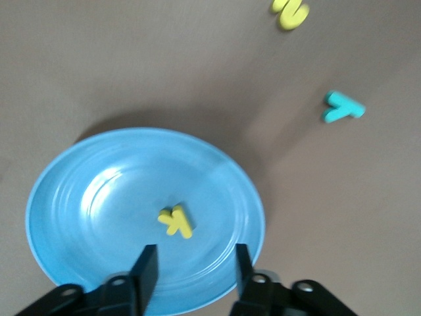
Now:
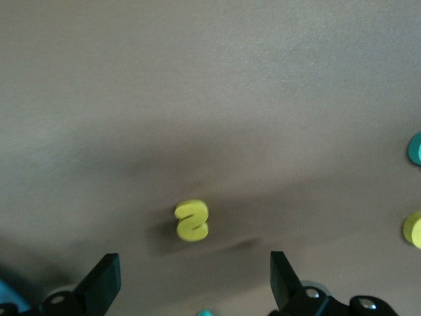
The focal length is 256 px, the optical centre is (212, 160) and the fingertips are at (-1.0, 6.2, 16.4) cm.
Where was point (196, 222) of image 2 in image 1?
[296, 6]
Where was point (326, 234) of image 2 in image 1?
out of view
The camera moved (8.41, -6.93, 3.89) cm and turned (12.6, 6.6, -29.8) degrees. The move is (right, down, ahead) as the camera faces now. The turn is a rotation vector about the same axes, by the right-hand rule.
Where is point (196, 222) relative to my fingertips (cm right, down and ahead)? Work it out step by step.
Same point in image 1: (296, 6)
Lens distortion: small
Corrected for the turn = (296, 6) rotated by (-12.6, -6.6, 29.8) degrees = (304, 123)
Parallax in x = 304 - 196 = 108 px
Pixels from centre = 304 - 212 = 92 px
Depth = (focal length * move right - pixels from centre * move ahead) / parallax = (256 * 8.41 - 92 * 3.89) / 108 = (2152.96 - 357.88) / 108 = 1795.08 / 108 = 16.6 cm
Right of the camera = (x - centre x) * depth / focal length = (196 - 212) * 16.6 / 256 = -1.0 cm
Down from the camera = (y - centre y) * depth / focal length = (222 - 160) * 16.6 / 256 = 4.0 cm
Offset = (right, down, depth) - fingertips = (-1.0, 4.0, 16.6) - (-1.0, 6.2, 16.4) = (0.0, -2.2, 0.2) cm
Would closing now pinch that exact spot? no
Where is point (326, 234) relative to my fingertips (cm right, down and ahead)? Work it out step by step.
Same point in image 1: out of view, so can't triangulate
Estimated depth: about 17.3 cm
Right of the camera = (x - centre x) * depth / focal length = (326 - 212) * 17.3 / 256 = 7.7 cm
Down from the camera = (y - centre y) * depth / focal length = (234 - 160) * 17.3 / 256 = 5.0 cm
Offset = (right, down, depth) - fingertips = (7.7, 5.0, 17.3) - (-1.0, 6.2, 16.4) = (8.7, -1.2, 0.9) cm
Would closing now pinch that exact spot? no
